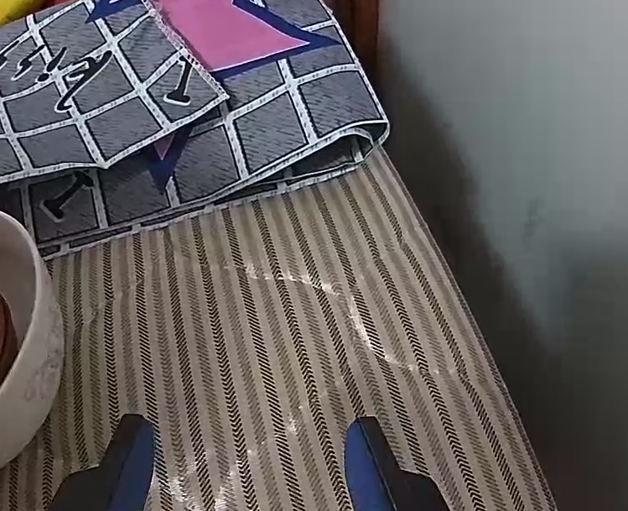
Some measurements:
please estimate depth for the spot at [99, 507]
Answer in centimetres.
around 7.2 centimetres
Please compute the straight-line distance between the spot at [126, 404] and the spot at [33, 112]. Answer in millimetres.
around 178 millimetres
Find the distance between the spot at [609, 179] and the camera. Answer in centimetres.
around 26.3 centimetres
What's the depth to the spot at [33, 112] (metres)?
around 0.256 metres
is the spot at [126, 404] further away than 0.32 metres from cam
no
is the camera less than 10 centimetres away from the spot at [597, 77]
no
